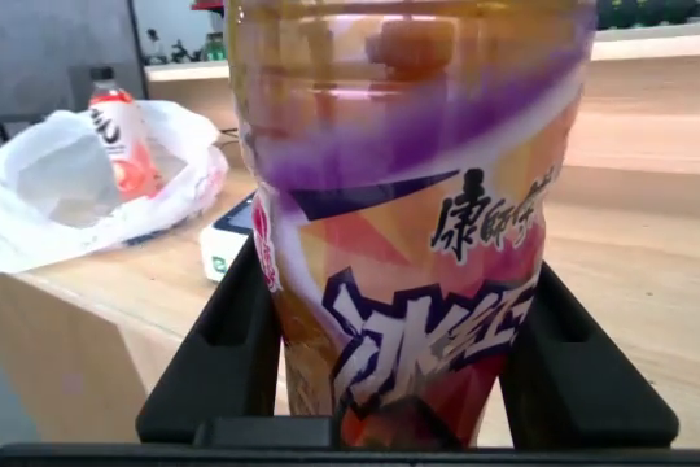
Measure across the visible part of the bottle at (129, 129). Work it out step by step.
Real span ≈ 6.2 cm
Edges: (102, 140), (144, 124)
Span in pixels = sqrt((144 - 102)^2 + (140 - 124)^2) = 45 px
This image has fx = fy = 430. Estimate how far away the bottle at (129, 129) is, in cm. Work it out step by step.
Distance = focal length * real span / span in pixels = 430 * 6.2 / 45 = 59.2 cm
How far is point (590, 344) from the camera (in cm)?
7.9
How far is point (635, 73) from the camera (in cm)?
51.0
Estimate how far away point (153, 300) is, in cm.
44.5
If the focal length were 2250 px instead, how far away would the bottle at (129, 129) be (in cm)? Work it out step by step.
Distance = focal length * real span / span in pixels = 2250 * 6.2 / 45 = 310.0 cm
